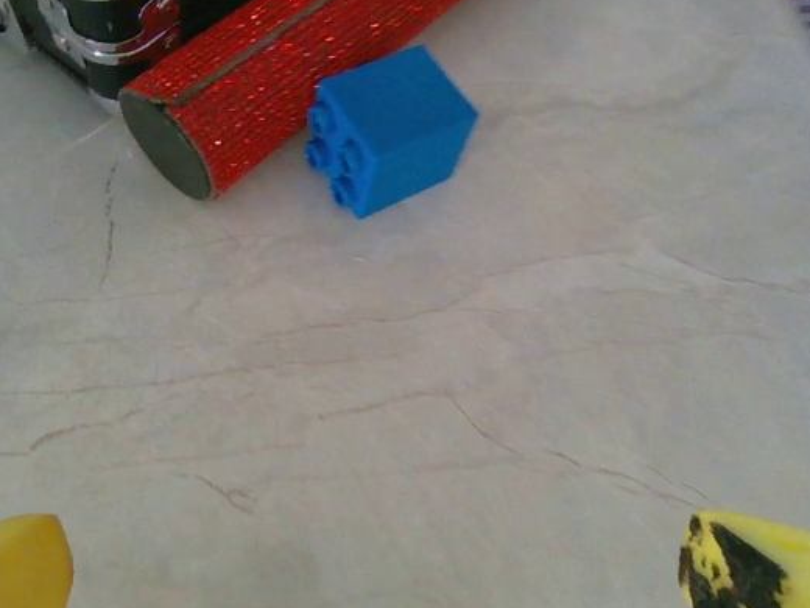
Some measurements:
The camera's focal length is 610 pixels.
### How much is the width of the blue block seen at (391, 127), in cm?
5.2 cm or so.

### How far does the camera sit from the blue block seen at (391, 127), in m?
About 0.176 m.

